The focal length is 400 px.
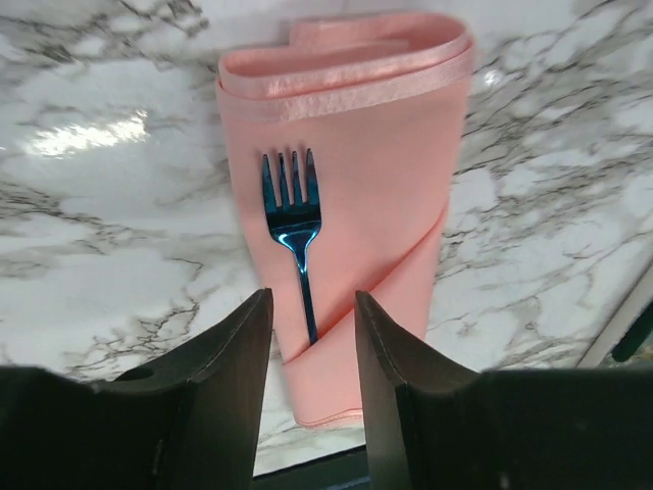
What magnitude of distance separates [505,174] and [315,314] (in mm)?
122

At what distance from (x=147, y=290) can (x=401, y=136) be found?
0.137 meters

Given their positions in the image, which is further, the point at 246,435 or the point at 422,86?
the point at 422,86

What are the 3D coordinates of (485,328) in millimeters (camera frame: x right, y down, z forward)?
(115, 58, 293)

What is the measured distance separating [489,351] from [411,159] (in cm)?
22.1

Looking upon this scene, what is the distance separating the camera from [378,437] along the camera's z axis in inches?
3.09

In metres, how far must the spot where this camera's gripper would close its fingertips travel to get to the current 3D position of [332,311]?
0.064

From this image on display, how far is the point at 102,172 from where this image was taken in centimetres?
15.1

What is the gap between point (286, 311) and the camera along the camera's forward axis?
0.209m

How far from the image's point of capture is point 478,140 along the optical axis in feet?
0.612

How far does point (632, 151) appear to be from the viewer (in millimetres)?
217

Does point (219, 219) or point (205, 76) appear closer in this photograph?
point (205, 76)

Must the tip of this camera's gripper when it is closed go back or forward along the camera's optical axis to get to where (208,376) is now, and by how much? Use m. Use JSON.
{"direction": "back", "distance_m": 0.077}

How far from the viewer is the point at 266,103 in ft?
0.401

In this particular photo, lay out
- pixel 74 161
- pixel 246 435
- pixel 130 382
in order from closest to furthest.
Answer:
pixel 130 382 → pixel 246 435 → pixel 74 161

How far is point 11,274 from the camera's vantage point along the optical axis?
0.551 ft

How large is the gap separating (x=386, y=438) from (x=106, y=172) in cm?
14.1

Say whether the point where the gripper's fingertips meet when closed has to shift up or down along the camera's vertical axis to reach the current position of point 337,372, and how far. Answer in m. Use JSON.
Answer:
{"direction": "down", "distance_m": 0.054}

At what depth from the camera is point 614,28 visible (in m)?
0.168

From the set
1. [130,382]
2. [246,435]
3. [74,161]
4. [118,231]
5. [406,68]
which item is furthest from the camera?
[118,231]

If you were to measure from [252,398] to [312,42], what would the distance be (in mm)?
113

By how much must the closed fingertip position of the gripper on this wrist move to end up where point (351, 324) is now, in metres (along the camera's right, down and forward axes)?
(0.018, 0.021, 0.067)

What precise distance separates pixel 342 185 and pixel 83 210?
104mm

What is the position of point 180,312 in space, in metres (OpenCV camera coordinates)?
(-0.077, 0.033, 0.207)

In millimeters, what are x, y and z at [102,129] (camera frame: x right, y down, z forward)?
(-81, -43, 142)

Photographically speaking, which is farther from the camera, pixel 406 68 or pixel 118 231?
pixel 118 231

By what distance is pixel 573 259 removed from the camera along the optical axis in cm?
26.8
